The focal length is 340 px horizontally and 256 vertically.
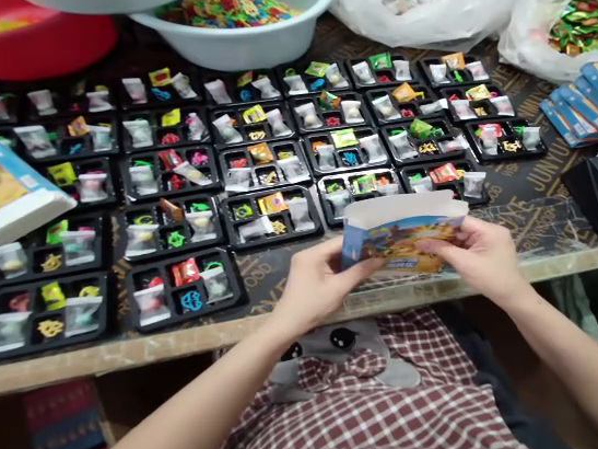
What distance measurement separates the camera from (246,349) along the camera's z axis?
0.308 metres

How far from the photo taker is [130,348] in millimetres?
415

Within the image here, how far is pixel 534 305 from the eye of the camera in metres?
0.272

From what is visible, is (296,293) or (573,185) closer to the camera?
(296,293)

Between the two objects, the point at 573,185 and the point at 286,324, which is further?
the point at 573,185

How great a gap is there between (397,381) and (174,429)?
210mm

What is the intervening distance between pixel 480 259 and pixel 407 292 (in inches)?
5.06

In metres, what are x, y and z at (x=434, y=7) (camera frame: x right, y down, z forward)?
(0.229, -0.491, 0.507)

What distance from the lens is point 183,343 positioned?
1.341 ft

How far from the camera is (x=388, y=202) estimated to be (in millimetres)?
259

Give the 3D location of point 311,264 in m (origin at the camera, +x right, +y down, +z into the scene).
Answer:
(0.014, 0.047, 0.313)

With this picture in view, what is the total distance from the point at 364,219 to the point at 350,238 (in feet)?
0.124

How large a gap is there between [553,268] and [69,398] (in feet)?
3.628

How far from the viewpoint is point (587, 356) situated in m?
0.260

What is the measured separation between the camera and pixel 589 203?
412mm

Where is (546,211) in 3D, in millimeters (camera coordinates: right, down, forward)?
(360, -24, 432)

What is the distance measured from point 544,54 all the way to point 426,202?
0.499 metres

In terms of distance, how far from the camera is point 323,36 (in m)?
0.622

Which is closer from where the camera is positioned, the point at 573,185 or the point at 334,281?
the point at 334,281

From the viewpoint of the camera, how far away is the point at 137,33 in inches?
24.87

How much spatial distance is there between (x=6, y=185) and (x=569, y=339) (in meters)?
0.650
